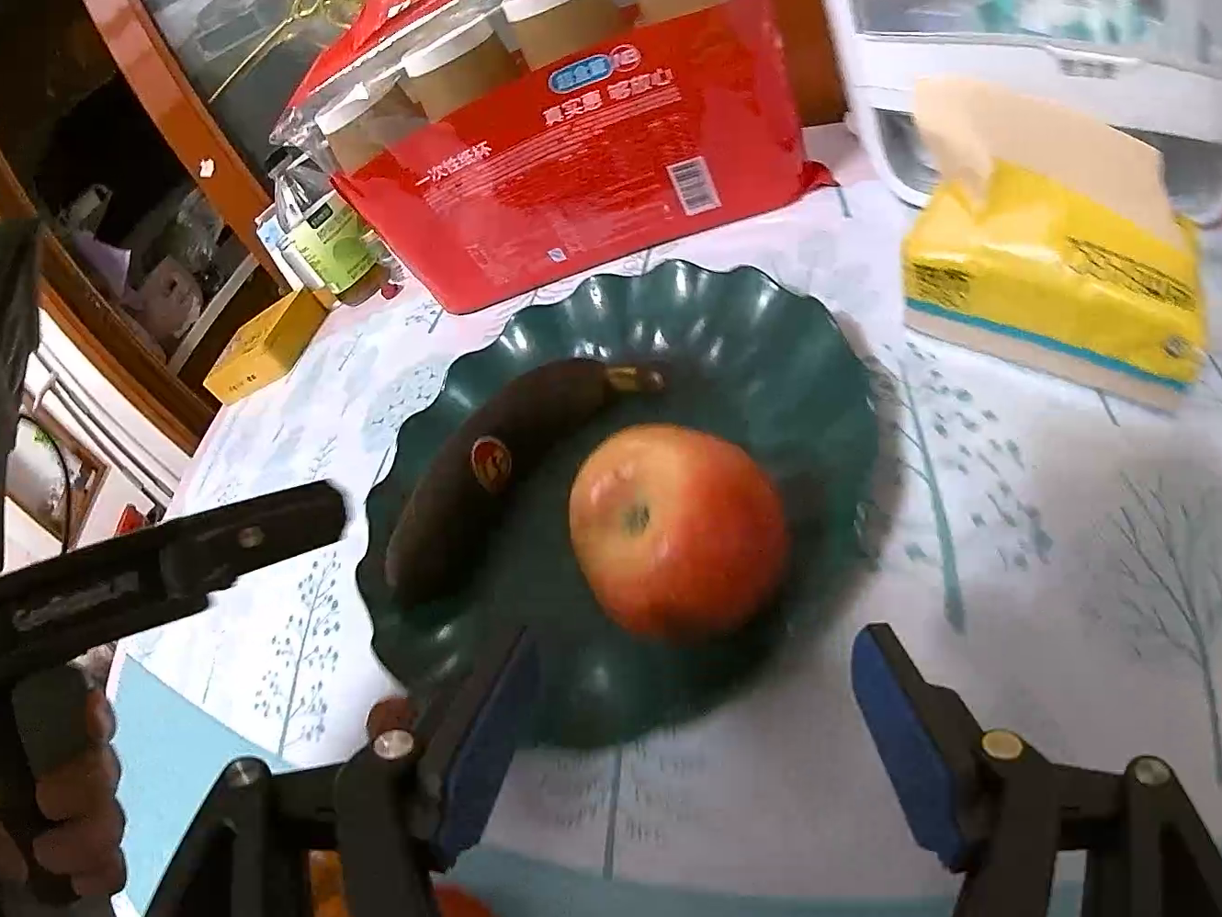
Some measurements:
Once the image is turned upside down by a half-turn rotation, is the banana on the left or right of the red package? right
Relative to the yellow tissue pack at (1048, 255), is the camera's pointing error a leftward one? yes
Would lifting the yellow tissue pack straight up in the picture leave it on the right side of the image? yes
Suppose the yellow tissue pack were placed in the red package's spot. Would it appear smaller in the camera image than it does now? yes
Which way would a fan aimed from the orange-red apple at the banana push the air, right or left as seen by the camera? left
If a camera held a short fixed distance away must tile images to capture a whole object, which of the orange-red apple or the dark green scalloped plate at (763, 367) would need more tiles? the dark green scalloped plate
